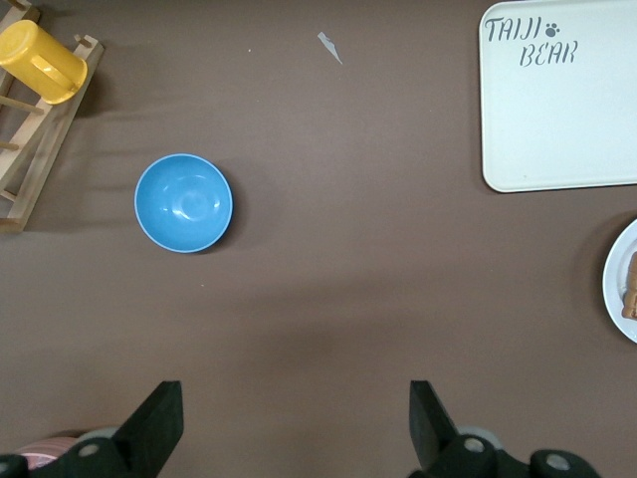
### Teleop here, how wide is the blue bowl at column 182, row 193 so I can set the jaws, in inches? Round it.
The blue bowl at column 182, row 193 measures 5 in across.

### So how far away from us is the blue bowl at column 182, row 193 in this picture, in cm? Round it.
The distance between the lens and the blue bowl at column 182, row 193 is 56 cm.

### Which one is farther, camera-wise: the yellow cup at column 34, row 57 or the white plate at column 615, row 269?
Between the yellow cup at column 34, row 57 and the white plate at column 615, row 269, the greater distance from the camera belongs to the white plate.

